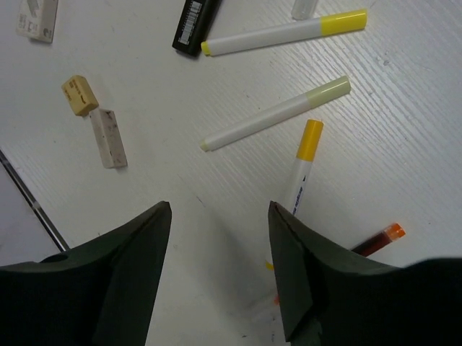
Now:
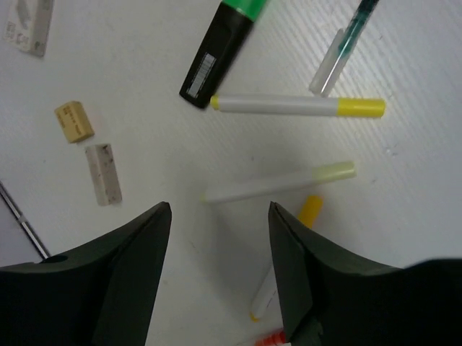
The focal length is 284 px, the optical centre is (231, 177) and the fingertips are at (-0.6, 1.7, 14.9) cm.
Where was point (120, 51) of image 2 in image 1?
[118, 23]
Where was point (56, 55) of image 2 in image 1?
[63, 37]
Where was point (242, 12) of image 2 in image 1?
out of view
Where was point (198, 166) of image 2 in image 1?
[196, 114]
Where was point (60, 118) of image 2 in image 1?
[67, 92]
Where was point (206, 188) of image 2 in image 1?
[205, 136]
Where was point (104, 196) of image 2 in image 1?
[109, 157]
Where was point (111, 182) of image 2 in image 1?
[115, 146]
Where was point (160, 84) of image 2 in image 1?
[155, 44]
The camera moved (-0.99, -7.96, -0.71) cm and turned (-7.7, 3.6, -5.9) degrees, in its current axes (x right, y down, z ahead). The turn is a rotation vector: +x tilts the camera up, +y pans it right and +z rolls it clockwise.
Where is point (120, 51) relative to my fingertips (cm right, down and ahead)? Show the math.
Same point in image 1: (118, 23)
Lens distortion: small
Without the rotation = (118, 23) rotated by (7.7, -3.6, 5.9) degrees = (106, -50)
Shift in y = -50 - 51 = -101 px
Pixels from centre = -50 - 177 = -227 px
Depth = (focal length × move down - pixels from centre × move ahead) / shift = (284 × (-7.96) - (-227) × (-0.71)) / (-101) = (-2260.64 - 161.17) / (-101) = -2421.81 / (-101) = 24.0 cm
Right of the camera ≈ -9.4 cm
Down from the camera ≈ -10.8 cm
From the fingertips = (right, down, depth) - fingertips = (-9.4, -10.8, 24.0) - (-0.6, 1.7, 14.9) = (-8.8, -12.5, 9.1) cm
Between the fingers? no
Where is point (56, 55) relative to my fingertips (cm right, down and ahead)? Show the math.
Same point in image 1: (63, 37)
Lens distortion: small
Without the rotation = (63, 37) rotated by (7.7, -3.6, 5.9) degrees = (41, -42)
Shift in y = -42 - 55 = -97 px
Pixels from centre = -42 - 177 = -219 px
Depth = (focal length × move down - pixels from centre × move ahead) / shift = (284 × (-7.96) - (-219) × (-0.71)) / (-97) = (-2260.64 - 155.49) / (-97) = -2416.13 / (-97) = 24.9 cm
Right of the camera ≈ -15.6 cm
Down from the camera ≈ -10.9 cm
From the fingertips = (right, down, depth) - fingertips = (-15.6, -10.9, 24.9) - (-0.6, 1.7, 14.9) = (-15.0, -12.6, 10.0) cm
Between the fingers? no
